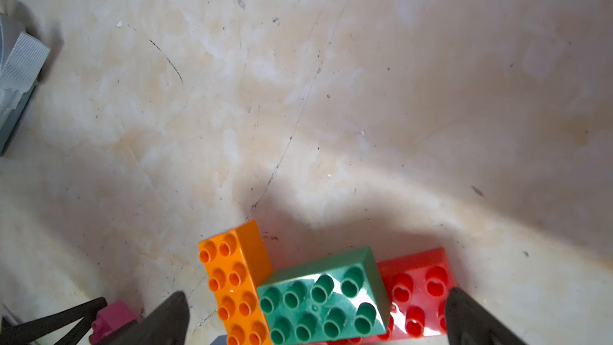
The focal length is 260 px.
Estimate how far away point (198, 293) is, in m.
0.22
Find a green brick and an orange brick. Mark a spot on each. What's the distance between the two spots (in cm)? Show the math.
Green brick: pixel (323, 299), depth ≈ 12.6 cm
Orange brick: pixel (235, 260), depth ≈ 14.9 cm
Offset in the image plane ≈ 5.0 cm
Depth offset = 14.9 − 12.6 = 2.3 cm
Straight-line distance = √(offset in the image plane² + depth offset²) = √(5.0² + 2.3²) = 5.5 cm
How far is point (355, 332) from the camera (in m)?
0.12
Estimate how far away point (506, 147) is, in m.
0.13
